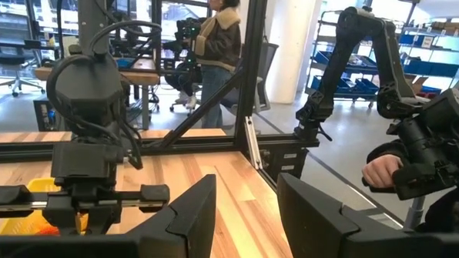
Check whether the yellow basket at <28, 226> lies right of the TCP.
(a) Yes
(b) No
b
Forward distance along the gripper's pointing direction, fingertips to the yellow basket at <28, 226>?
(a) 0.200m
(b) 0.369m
a
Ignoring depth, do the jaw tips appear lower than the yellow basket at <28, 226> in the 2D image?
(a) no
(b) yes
a
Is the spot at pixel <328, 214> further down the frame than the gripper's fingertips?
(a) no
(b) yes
b
